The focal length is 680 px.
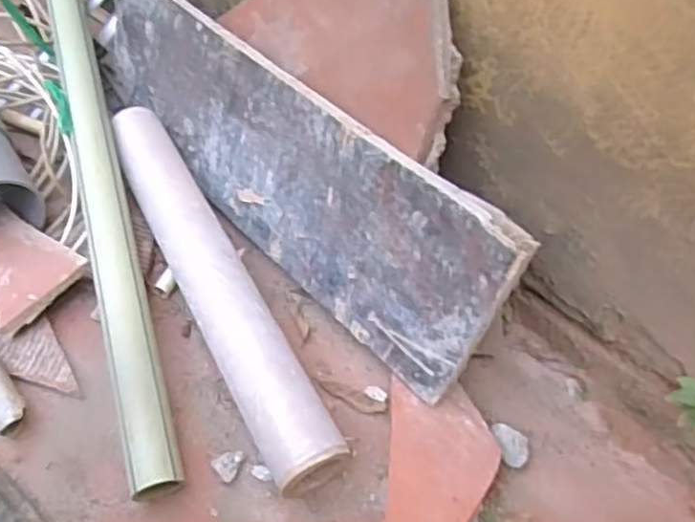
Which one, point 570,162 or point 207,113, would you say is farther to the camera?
point 207,113

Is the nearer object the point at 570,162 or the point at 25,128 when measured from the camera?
the point at 570,162

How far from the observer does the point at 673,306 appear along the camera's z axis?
0.616m

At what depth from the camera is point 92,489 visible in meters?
0.638

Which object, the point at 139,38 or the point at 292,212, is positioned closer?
the point at 292,212

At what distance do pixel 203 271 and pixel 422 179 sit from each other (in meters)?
0.254

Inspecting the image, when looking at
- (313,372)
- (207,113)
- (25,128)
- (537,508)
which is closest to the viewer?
(537,508)

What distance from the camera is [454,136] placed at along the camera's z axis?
2.272 ft

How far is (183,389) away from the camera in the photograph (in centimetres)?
70.1

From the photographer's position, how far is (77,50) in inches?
34.39

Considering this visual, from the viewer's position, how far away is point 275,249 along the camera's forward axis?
2.559 feet

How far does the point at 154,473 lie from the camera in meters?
0.600

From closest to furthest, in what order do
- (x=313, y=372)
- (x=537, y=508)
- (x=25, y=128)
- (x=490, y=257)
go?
(x=490, y=257), (x=537, y=508), (x=313, y=372), (x=25, y=128)

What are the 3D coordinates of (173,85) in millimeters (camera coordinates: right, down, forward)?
(-224, -226, 857)

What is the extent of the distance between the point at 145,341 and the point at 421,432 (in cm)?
28.3

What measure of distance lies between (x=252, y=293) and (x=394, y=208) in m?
0.177

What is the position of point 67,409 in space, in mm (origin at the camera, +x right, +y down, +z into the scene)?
(-287, 152, 687)

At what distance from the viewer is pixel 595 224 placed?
628 mm

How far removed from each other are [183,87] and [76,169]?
0.551ft

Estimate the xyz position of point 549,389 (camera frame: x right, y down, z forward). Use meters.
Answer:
(0.211, 0.135, 0.731)

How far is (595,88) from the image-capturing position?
21.44 inches

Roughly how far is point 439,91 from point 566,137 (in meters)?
0.117

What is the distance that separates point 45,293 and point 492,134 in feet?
1.608
